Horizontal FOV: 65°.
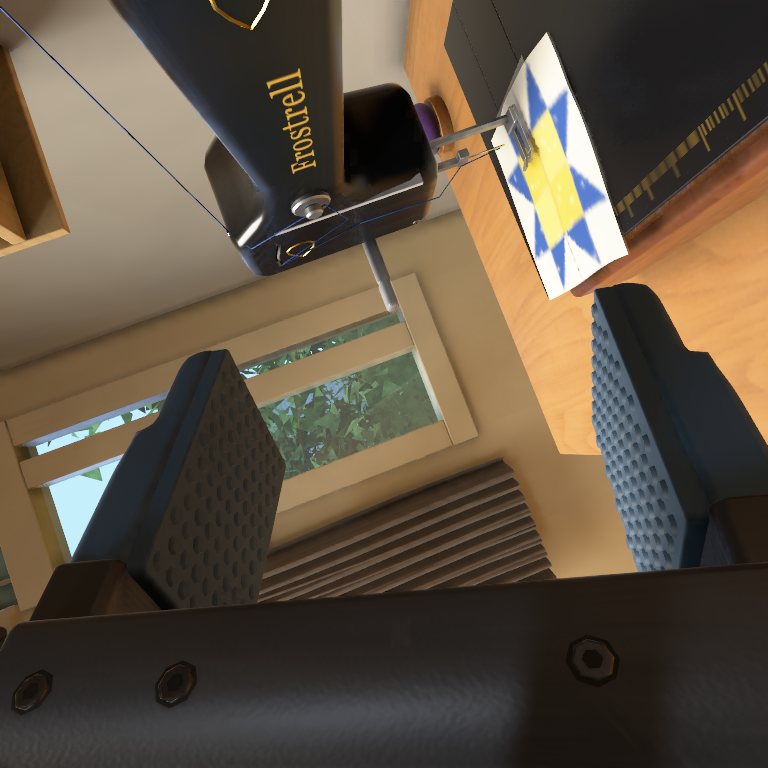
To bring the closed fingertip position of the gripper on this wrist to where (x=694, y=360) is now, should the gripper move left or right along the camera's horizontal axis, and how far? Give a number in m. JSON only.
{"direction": "right", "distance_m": 0.040}

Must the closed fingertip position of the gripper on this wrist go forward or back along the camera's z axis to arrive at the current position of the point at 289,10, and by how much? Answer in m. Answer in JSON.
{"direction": "forward", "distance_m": 0.054}

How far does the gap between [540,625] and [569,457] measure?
1541 mm

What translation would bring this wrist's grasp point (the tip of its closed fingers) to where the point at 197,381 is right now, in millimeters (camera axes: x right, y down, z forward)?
(-44, -1, -14)

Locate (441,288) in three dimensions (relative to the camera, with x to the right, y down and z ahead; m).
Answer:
(0.149, -0.247, 1.560)

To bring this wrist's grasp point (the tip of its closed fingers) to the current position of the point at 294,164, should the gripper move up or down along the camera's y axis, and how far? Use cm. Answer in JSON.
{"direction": "up", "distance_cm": 10.2}

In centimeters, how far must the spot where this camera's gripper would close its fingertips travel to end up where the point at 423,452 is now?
138.9

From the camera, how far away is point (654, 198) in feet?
0.951

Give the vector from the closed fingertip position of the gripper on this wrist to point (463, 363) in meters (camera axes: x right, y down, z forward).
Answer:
(0.196, -0.053, 1.409)

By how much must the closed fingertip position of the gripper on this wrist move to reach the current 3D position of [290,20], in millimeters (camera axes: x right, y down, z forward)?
(-37, -115, 58)

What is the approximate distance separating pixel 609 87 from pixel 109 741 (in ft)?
1.061

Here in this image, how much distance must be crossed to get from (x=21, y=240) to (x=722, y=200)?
1.898ft

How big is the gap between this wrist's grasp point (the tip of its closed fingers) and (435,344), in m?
1.413

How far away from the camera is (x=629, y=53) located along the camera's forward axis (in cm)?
26.9

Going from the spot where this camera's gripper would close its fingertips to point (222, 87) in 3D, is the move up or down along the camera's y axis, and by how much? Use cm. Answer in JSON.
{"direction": "up", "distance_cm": 10.3}

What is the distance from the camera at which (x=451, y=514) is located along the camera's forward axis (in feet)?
4.638

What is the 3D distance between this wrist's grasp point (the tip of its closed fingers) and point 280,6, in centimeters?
13.2

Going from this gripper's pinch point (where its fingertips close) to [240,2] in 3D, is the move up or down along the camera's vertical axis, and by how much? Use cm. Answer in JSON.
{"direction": "up", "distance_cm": 11.2}

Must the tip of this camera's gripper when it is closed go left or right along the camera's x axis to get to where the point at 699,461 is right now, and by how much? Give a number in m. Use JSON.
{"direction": "right", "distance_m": 0.033}

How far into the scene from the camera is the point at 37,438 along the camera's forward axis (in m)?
1.480
